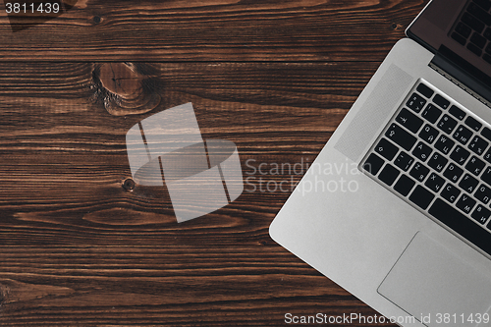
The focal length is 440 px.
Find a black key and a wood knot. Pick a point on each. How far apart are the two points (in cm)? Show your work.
Black key: pixel (401, 136), depth ≈ 41.9 cm
Wood knot: pixel (127, 87), depth ≈ 46.1 cm
Offset in the image plane ≈ 27.7 cm
Depth offset = 46.1 − 41.9 = 4.2 cm
Distance = √(offset in the image plane² + depth offset²) = √(27.7² + 4.2²) = 28.0 cm
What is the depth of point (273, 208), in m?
0.449
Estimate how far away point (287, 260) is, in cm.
44.5
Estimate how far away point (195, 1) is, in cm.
46.5
